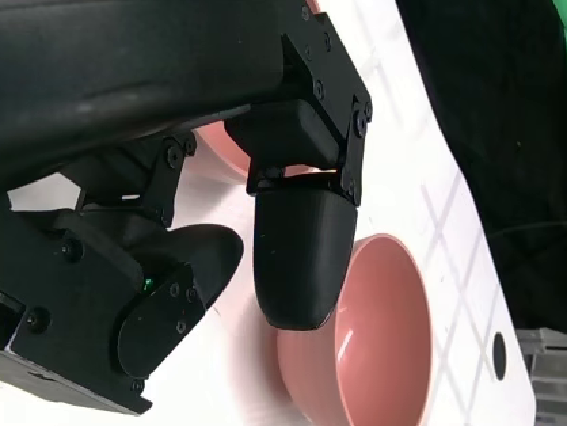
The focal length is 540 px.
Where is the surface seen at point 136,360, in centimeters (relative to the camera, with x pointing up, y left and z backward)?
(-2.7, 2.7, -9.9)

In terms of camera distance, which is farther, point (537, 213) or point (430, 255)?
point (537, 213)

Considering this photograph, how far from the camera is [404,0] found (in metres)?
0.79

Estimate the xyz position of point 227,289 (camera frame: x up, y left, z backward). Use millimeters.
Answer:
(-39, 28, -273)

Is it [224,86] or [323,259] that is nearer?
[224,86]

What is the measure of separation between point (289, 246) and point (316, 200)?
0.52 inches

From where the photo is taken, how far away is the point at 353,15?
0.42 meters

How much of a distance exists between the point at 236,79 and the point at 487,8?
791 mm

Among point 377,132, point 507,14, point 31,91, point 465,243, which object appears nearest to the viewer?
point 31,91

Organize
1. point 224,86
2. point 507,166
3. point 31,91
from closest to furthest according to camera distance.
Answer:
point 31,91 < point 224,86 < point 507,166

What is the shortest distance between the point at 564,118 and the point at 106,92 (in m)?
0.88

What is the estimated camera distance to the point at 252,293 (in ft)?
0.95

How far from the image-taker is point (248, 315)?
284mm

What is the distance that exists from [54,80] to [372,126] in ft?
1.25

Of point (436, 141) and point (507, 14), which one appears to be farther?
point (507, 14)

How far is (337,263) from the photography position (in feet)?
0.45

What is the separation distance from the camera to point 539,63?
78.7 cm

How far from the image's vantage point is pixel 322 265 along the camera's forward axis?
0.432ft

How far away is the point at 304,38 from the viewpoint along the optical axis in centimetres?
11.6

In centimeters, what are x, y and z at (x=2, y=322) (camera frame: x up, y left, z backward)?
(-1.6, 4.2, -7.9)

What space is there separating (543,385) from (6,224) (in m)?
3.96

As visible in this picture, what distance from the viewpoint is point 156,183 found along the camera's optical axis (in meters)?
0.14
